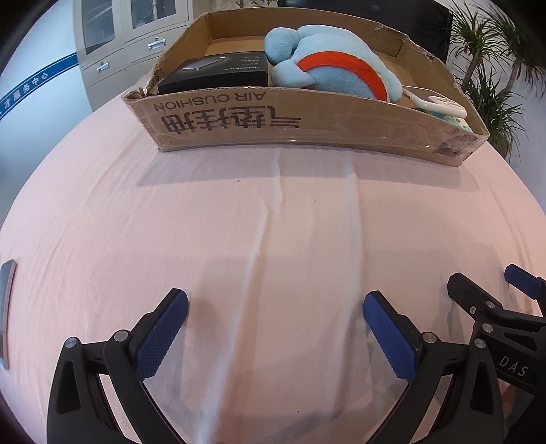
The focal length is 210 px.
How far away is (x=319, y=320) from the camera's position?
10.5cm

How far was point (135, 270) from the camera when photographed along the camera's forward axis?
119mm

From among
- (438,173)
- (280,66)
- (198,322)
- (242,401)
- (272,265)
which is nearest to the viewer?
(242,401)

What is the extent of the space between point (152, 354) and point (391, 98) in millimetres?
309

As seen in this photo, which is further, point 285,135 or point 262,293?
point 285,135

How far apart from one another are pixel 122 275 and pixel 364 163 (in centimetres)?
23.2

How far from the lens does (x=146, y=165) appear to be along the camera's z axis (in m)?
0.187

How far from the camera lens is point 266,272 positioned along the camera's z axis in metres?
0.122

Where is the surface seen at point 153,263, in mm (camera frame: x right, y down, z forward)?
(-80, 23, 123)

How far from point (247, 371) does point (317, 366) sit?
36 millimetres

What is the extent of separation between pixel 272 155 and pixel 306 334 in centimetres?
15.4

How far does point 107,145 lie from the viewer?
0.775ft

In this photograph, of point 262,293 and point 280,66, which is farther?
point 280,66

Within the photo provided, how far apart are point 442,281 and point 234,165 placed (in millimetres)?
198

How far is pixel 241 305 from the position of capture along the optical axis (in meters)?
0.109

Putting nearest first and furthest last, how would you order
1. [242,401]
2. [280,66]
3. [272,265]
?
[242,401]
[272,265]
[280,66]

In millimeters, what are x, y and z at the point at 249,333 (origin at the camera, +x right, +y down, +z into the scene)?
(-13, 55, 100)

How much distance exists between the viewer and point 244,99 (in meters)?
0.139

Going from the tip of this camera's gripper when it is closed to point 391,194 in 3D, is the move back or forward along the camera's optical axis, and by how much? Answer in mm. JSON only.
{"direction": "forward", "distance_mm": 33}

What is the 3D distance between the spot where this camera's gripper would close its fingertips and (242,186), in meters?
0.080

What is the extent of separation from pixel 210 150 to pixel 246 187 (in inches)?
2.87

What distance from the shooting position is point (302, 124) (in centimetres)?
16.8

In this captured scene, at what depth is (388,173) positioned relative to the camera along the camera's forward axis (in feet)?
0.593

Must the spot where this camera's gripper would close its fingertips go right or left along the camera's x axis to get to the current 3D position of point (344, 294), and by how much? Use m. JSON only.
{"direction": "right", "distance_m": 0.042}

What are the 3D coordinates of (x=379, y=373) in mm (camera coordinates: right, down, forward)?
(59, 80, 84)

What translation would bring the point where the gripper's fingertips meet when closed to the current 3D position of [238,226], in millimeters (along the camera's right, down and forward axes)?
(-24, -37, 11)
